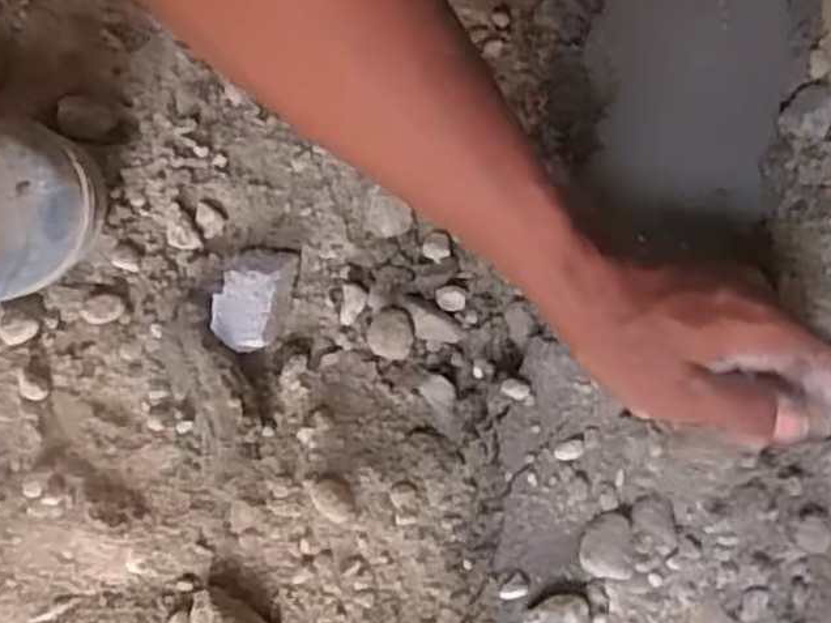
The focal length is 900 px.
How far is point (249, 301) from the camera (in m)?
0.461
